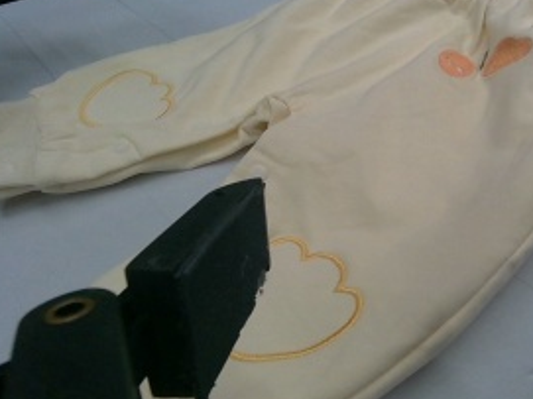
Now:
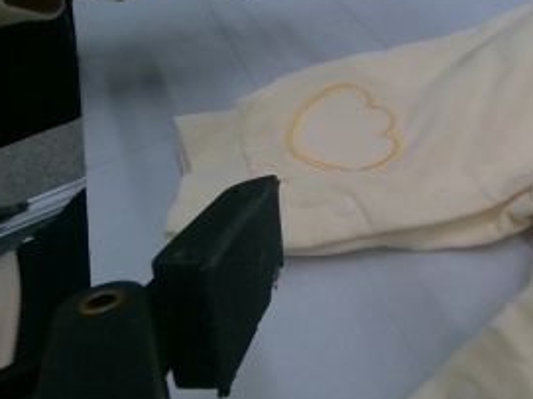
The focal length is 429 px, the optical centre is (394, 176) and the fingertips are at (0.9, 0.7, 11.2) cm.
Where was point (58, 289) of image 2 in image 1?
out of view
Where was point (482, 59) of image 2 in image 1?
[242, 39]
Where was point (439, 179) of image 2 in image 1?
[198, 118]
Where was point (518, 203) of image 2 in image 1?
[249, 120]
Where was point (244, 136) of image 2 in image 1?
[38, 115]
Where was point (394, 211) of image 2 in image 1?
[159, 141]
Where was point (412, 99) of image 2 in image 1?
[188, 73]
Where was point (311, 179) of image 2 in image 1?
[94, 133]
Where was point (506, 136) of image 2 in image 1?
[253, 84]
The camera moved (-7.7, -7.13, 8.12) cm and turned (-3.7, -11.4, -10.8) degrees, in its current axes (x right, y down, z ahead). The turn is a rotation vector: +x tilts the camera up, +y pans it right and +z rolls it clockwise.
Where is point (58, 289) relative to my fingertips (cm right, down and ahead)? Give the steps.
Match in image 1: out of view, so can't triangulate
Depth by eye ~ 25.4 cm
Right of the camera ~ -20.2 cm
Down from the camera ~ 6.8 cm
Offset = (right, down, depth) - fingertips = (-20.2, 6.8, 25.4) - (0.9, 0.7, 11.2) = (-21.1, 6.1, 14.2) cm
Would the fingertips close on that exact spot? no
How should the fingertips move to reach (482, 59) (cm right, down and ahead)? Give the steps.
Match in image 1: (242, 39)
Lens distortion: small
Without the rotation = (242, 39) rotated by (3.7, 11.4, 10.8) degrees = (360, -3)
Parallax in x = 360 - 482 = -122 px
Pixels from centre = 360 - 394 = -34 px
Depth = (focal length * move right - pixels from centre * move ahead) / parallax = (429 * (-7.7) - (-34) * 8.12) / (-122) = (-3303.3 - (-276.08)) / (-122) = -3027.22 / (-122) = 24.8 cm
Right of the camera = (x - centre x) * depth / focal length = (482 - 394) * 24.8 / 429 = 5.1 cm
Down from the camera = (y - centre y) * depth / focal length = (59 - 176) * 24.8 / 429 = -6.8 cm
Offset = (right, down, depth) - fingertips = (5.1, -6.8, 24.8) - (0.9, 0.7, 11.2) = (4.2, -7.5, 13.6) cm
Would the fingertips close on that exact spot? no
